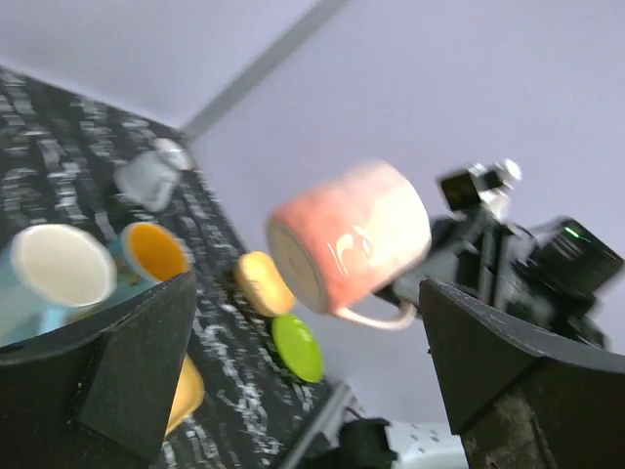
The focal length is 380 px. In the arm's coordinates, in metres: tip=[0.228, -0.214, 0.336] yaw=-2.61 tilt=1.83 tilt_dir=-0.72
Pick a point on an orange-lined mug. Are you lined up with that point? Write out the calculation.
Orange-lined mug: pixel (156, 252)
Where the gripper would land if it went straight down: below the image
Error right in the image ≈ -0.016 m
Error up in the image ≈ 0.275 m
Image right, in the arm's axes = (cos(yaw), sin(yaw)) = (cos(-2.61), sin(-2.61)) = (-0.862, -0.507)
Image up, in the arm's axes = (-sin(yaw), cos(yaw)) = (0.507, -0.862)
Move = error right * image right + error up * image up = -0.016 * (-0.862, -0.507) + 0.275 * (0.507, -0.862) = (0.153, -0.229) m
Goal = tip + move = (0.228, -0.214) + (0.153, -0.229) = (0.381, -0.443) m
Distance to move = sqrt(0.153^2 + (-0.229)^2) = 0.275 m
Lined up (within 0.02 m)? 0.275 >= 0.02, so no
